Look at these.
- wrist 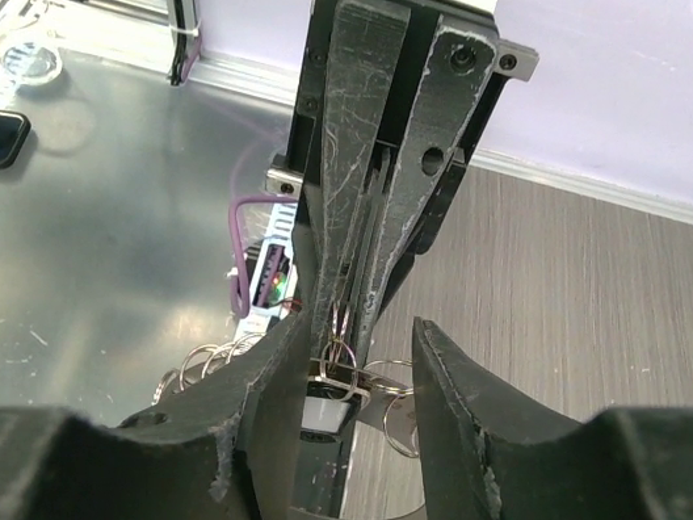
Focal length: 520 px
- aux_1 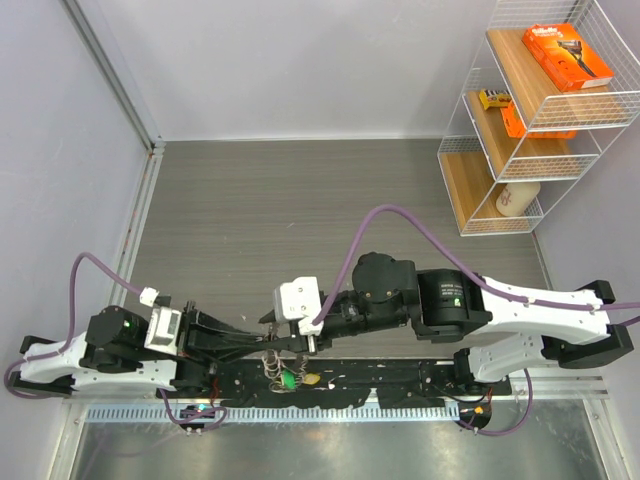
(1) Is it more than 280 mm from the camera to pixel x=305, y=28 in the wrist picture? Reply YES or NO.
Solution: YES
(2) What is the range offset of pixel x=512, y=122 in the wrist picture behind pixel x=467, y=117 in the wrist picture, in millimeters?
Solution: 554 mm
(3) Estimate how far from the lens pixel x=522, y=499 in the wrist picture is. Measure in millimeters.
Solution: 52 mm
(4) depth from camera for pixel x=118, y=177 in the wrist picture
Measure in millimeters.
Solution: 606 mm
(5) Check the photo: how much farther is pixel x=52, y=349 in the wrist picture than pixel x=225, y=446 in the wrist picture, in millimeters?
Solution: 440 mm
